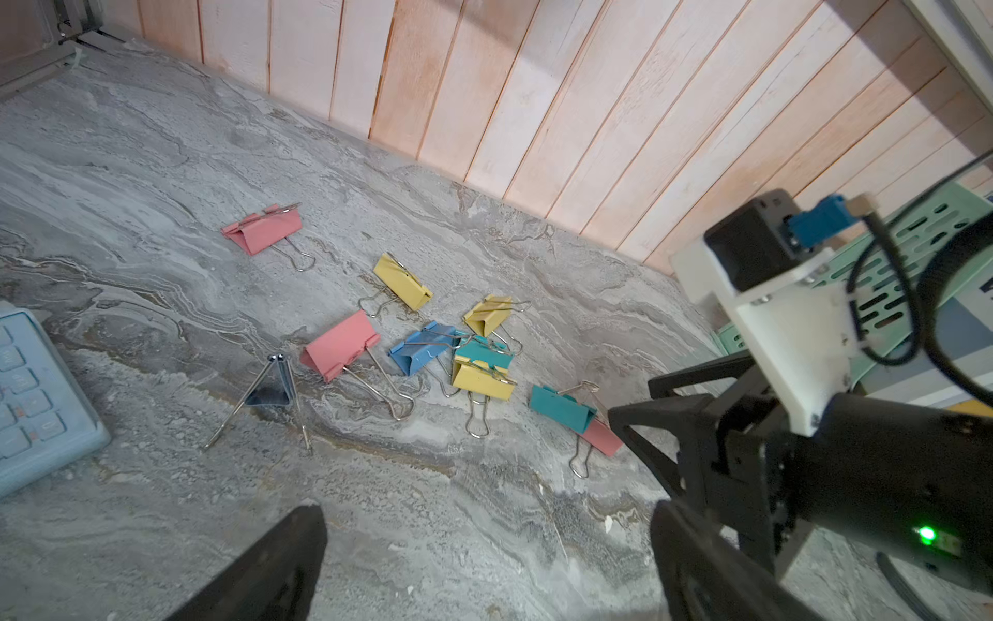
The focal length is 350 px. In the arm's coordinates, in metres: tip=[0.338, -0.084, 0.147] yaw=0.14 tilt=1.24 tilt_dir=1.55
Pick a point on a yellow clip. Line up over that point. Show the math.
Yellow clip: pixel (394, 275)
Where the gripper would land: (380, 583)
Offset right in the picture ≈ -0.032 m, after correcting for the viewing angle (in raw pixels, the point is right of the landing spot)
Offset up in the picture ≈ 0.199 m
Picture right, in the arm's axes = (cos(yaw), sin(yaw)) = (cos(0.14), sin(0.14)) = (0.990, 0.140)
Picture up, in the arm's axes = (-sin(yaw), cos(yaw)) = (-0.140, 0.990)
Move = offset right × picture right + offset up × picture up = -0.032 × (0.990, 0.140) + 0.199 × (-0.140, 0.990) = (-0.060, 0.193) m
Goal = tip + move = (0.338, -0.084) + (-0.060, 0.193) = (0.278, 0.109) m
Distance to move = √((-0.060)² + 0.193²) = 0.202 m
Lined up before the move (within 0.02 m)? 0.202 ≥ 0.02, so no
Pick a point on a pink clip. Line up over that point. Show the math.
Pink clip: pixel (343, 343)
Where the gripper would land: (380, 583)
Offset right in the picture ≈ -0.055 m
Offset up in the picture ≈ 0.122 m
Picture right, in the arm's axes = (cos(yaw), sin(yaw)) = (cos(0.14), sin(0.14)) = (0.990, 0.140)
Picture up, in the arm's axes = (-sin(yaw), cos(yaw)) = (-0.140, 0.990)
Move = offset right × picture right + offset up × picture up = -0.055 × (0.990, 0.140) + 0.122 × (-0.140, 0.990) = (-0.072, 0.113) m
Goal = tip + move = (0.338, -0.084) + (-0.072, 0.113) = (0.266, 0.029) m
Distance to move = √((-0.072)² + 0.113²) = 0.134 m
Lined up before the move (within 0.02 m)? 0.134 ≥ 0.02, so no
